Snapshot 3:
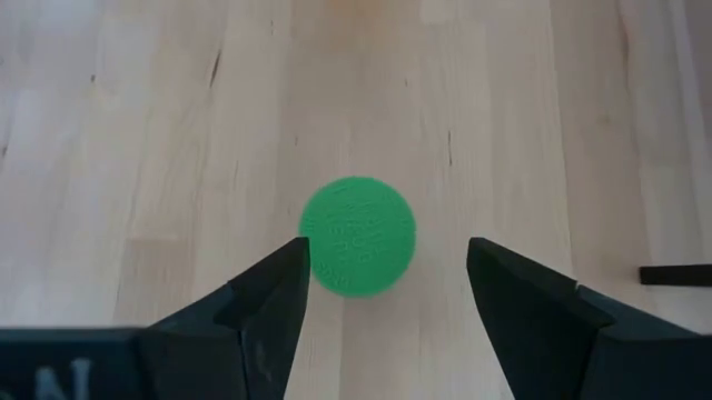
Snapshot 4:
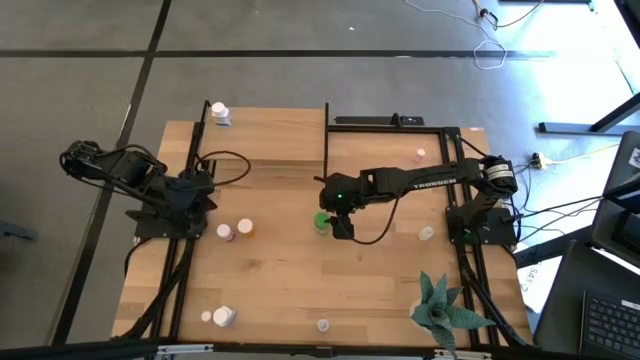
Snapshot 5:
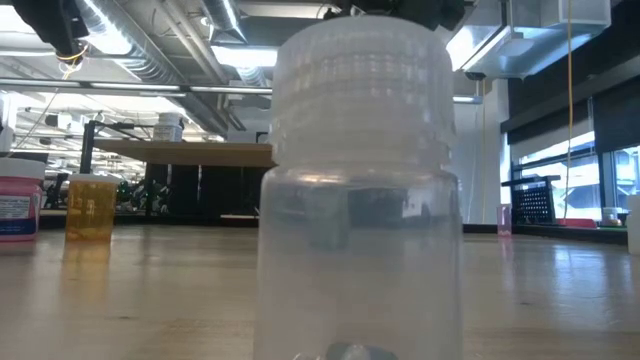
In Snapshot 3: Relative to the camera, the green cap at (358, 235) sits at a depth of 5 inches.
